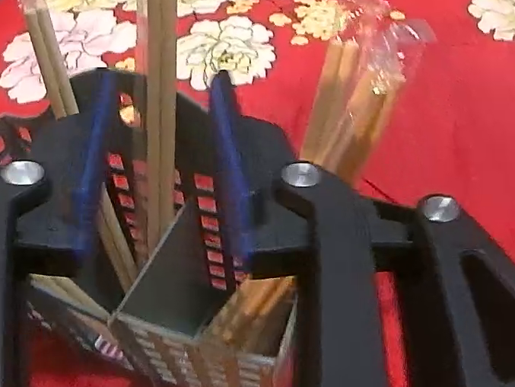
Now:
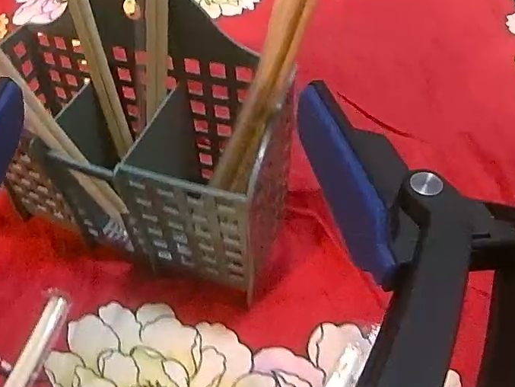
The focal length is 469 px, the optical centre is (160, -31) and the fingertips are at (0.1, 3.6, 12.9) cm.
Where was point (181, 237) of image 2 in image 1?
[190, 373]
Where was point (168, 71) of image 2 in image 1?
[175, 187]
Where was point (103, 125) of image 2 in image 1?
[98, 247]
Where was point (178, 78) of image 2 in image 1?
[187, 194]
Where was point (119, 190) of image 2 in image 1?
[117, 333]
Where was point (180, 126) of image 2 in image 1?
[189, 245]
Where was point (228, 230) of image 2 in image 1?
[247, 383]
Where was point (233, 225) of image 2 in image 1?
[253, 381]
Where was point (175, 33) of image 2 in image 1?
[183, 144]
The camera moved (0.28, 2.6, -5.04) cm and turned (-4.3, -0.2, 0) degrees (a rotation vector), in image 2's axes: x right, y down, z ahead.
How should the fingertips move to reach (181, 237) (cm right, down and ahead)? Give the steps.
In image 1: (190, 373)
Lens distortion: too large to triangulate
Depth ~ 20.4 cm
Right of the camera ~ 1.1 cm
Down from the camera ~ 13.2 cm
Offset = (right, down, depth) - fingertips = (1.1, 13.2, 20.4) - (0.1, 3.6, 12.9) = (1.0, 9.6, 7.5) cm
Would closing now pinch that exact spot? no
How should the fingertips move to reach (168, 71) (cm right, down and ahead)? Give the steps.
In image 1: (175, 187)
Lens distortion: too large to triangulate
Depth ~ 25.0 cm
Right of the camera = (x - centre x) * depth / focal length = (168 - 160) * 25.0 / 469 = 0.4 cm
Down from the camera = (y - centre y) * depth / focal length = (71 - (-31)) * 25.0 / 469 = 5.4 cm
Offset = (right, down, depth) - fingertips = (0.4, 5.4, 25.0) - (0.1, 3.6, 12.9) = (0.3, 1.8, 12.1) cm
Would closing now pinch that exact spot? no
